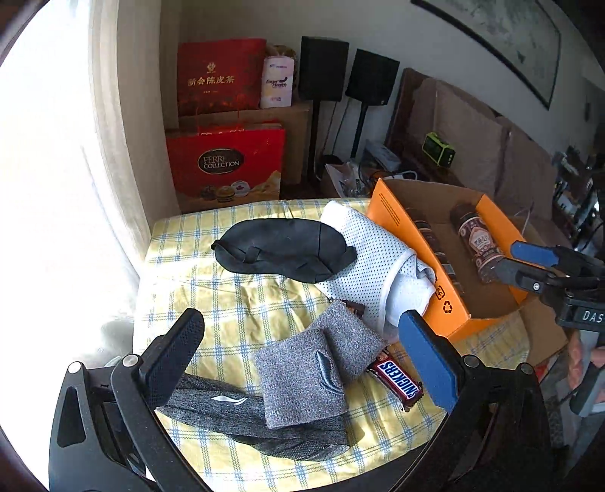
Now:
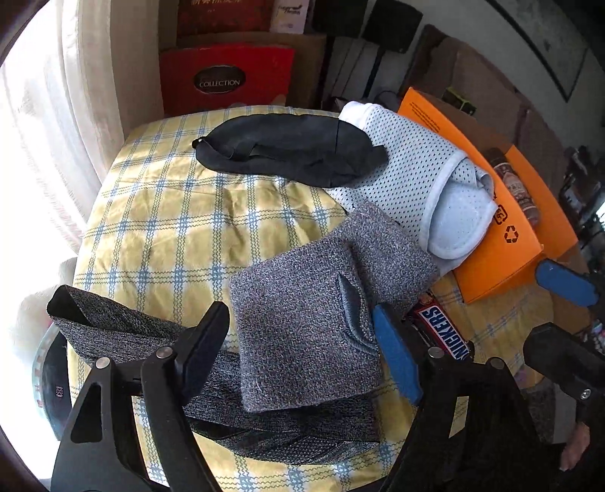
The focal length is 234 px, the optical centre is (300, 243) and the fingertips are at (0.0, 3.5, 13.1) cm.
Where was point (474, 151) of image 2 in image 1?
[422, 243]
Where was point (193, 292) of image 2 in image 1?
[229, 361]
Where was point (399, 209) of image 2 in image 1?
[365, 294]
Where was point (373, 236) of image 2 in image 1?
[339, 324]
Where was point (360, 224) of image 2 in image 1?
[331, 317]
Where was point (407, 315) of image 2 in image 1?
[368, 368]
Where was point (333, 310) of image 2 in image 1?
[314, 371]
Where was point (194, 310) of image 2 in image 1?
[232, 372]
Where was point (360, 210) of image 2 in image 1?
[332, 307]
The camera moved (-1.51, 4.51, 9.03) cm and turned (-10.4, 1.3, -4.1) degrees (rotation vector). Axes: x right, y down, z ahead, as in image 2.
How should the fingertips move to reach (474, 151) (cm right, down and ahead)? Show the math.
Match in image 1: (422, 243)
Lens distortion: too large to triangulate
Depth by eye ≈ 14.7 cm
Right of the camera ≈ 14.9 cm
Down from the camera ≈ -7.9 cm
From the fingertips = (right, down, depth) - fingertips = (14.9, -7.9, 14.7) - (0.0, 3.5, 13.1) = (14.9, -11.4, 1.6) cm
Between the fingers? no
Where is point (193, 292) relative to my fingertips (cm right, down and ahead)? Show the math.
Match in image 1: (229, 361)
Lens distortion: too large to triangulate
Depth by eye ≈ 14.2 cm
Right of the camera ≈ -7.2 cm
Down from the camera ≈ 3.3 cm
From the fingertips = (right, down, depth) - fingertips = (-7.2, 3.3, 14.2) - (0.0, 3.5, 13.1) = (-7.2, -0.2, 1.1) cm
Between the fingers? no
